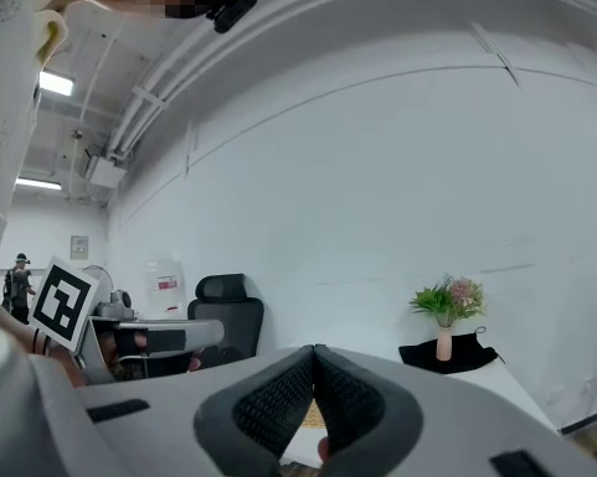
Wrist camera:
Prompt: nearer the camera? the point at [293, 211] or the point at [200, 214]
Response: The point at [293, 211]

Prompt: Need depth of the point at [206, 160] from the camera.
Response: ~1.429 m

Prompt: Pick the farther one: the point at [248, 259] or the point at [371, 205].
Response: The point at [248, 259]

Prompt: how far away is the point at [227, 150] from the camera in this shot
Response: ~1.308 m

